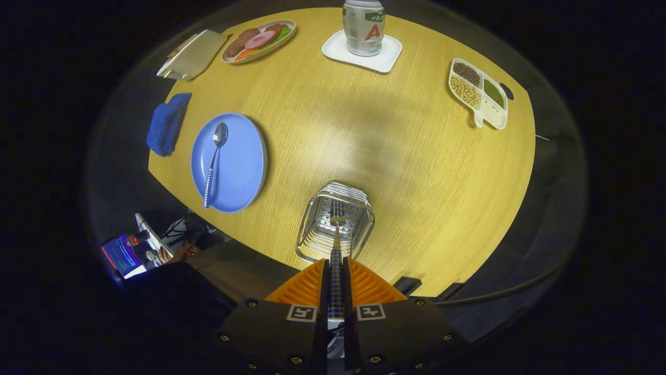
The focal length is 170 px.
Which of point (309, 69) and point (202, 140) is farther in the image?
point (202, 140)

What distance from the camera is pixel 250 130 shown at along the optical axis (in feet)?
0.839

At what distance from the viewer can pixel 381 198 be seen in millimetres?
272

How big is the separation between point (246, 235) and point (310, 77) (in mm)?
383

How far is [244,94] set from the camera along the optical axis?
24.6 cm

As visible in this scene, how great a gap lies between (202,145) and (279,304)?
1.226ft

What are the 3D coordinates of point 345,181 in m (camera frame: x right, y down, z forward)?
(0.013, -0.024, 0.272)

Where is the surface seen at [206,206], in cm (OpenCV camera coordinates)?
(-26.4, 2.8, 27.3)

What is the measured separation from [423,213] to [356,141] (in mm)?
179

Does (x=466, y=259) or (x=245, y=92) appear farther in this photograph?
(x=466, y=259)

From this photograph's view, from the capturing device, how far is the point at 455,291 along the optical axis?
1.010 ft

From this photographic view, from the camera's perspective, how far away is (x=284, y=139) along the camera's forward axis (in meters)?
0.265

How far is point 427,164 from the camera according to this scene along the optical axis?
0.815ft

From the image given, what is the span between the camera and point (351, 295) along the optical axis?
0.082 meters

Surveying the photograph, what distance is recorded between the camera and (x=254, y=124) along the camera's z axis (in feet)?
0.858

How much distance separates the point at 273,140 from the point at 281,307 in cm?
27.8

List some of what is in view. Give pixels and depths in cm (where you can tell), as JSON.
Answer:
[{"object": "blue plate", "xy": [237, 172], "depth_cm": 28.5}, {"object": "wire cutlery holder", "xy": [355, 220]}, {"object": "white coaster", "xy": [375, 63]}, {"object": "fork", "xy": [336, 245]}, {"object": "wooden table", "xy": [395, 156], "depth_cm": 25.2}]

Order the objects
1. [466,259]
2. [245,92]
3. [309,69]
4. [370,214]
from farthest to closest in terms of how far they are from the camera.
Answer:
[466,259] > [245,92] > [309,69] > [370,214]
